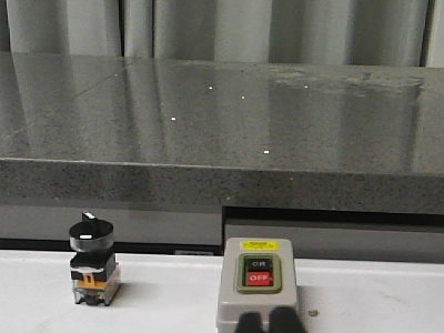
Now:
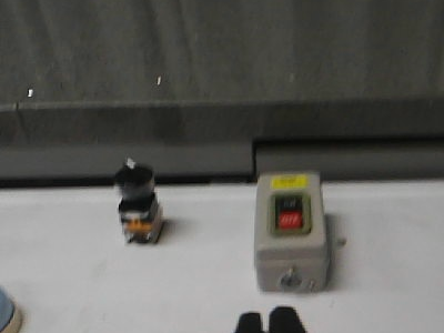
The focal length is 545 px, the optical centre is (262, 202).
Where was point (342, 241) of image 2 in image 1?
[314, 312]
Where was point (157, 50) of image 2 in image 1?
[132, 125]
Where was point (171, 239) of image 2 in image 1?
[126, 302]
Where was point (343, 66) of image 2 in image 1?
[317, 147]
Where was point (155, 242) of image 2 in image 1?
[108, 304]
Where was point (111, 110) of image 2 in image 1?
[77, 166]
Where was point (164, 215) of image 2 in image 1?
[121, 278]
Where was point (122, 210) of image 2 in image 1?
[74, 264]
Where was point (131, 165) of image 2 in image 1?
[89, 216]
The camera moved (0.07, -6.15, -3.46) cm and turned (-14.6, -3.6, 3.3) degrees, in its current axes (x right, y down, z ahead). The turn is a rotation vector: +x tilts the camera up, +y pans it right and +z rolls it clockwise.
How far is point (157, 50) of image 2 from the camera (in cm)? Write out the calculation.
In image 1: (132, 125)
Lens distortion: small
With the camera's turn undone = (132, 125) rotated by (14.6, 3.6, -3.3) degrees = (151, -16)
Shift in y = -16 - 50 = -66 px
Pixels from centre = -16 - 202 = -218 px
Depth = (focal length * move down - pixels from centre * move ahead) / shift = (545 * (-6.15) - (-218) * (-3.46)) / (-66) = (-3351.75 - 754.28) / (-66) = -4106.03 / (-66) = 62.2 cm
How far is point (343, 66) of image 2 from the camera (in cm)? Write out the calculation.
In image 1: (317, 147)
Lens distortion: small
With the camera's turn undone = (317, 147) rotated by (14.6, 3.6, -3.3) degrees = (349, -6)
Shift in y = -6 - 66 = -72 px
Pixels from centre = -6 - 202 = -208 px
Depth = (focal length * move down - pixels from centre * move ahead) / shift = (545 * (-6.15) - (-208) * (-3.46)) / (-72) = (-3351.75 - 719.68) / (-72) = -4071.43 / (-72) = 56.5 cm
